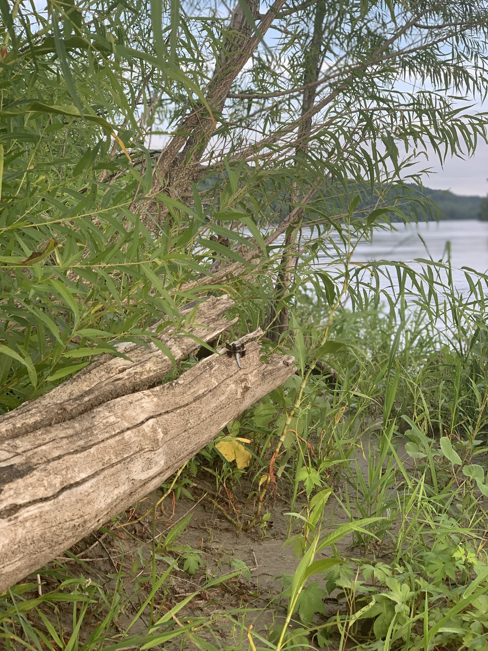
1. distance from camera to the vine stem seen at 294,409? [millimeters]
1587 mm
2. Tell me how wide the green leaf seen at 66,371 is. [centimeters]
1.2 cm
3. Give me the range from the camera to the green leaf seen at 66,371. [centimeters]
122.6 cm
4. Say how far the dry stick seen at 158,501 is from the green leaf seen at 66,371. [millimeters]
319 mm
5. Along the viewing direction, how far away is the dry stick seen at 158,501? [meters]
1.421 m
